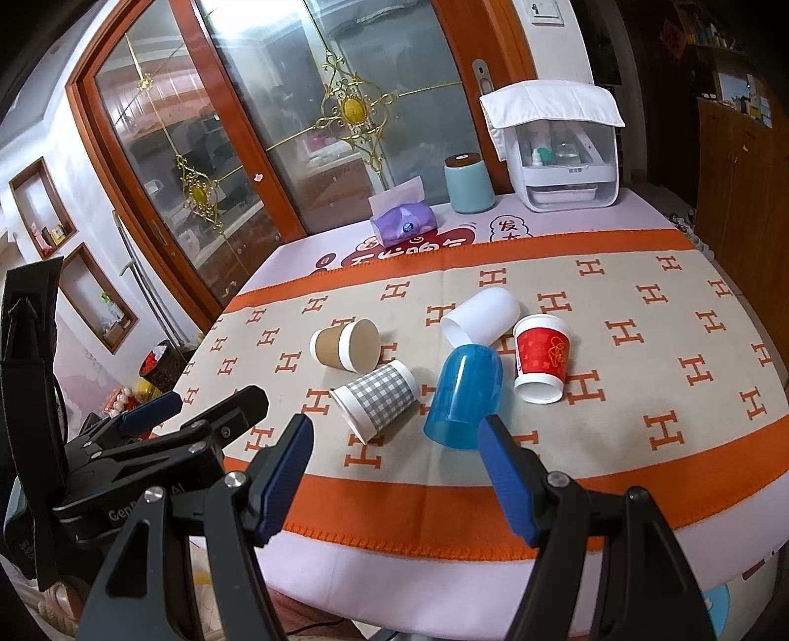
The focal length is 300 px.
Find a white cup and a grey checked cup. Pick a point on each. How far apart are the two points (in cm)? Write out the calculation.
White cup: at (480, 316), depth ≈ 35.4 cm
Grey checked cup: at (376, 401), depth ≈ 31.3 cm
Gap across the image ≈ 15.3 cm
Depth gap = 35.4 − 31.3 = 4.1 cm
Total distance = √(gap across the image² + depth gap²) = √(15.3² + 4.1²) = 15.8 cm
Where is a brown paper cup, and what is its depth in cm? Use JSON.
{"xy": [345, 344], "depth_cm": 38.2}
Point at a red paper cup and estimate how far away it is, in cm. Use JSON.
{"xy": [541, 357], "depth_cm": 27.9}
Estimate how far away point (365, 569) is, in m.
0.235
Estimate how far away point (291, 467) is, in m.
0.090
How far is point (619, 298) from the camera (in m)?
0.356
